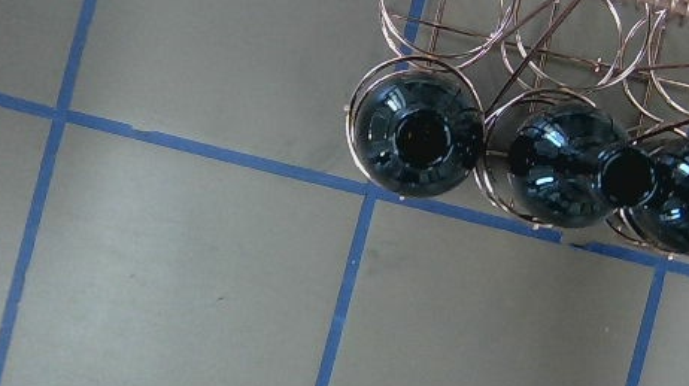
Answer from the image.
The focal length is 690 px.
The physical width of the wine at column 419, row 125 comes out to 7 cm.
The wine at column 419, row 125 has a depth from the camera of 28 cm.
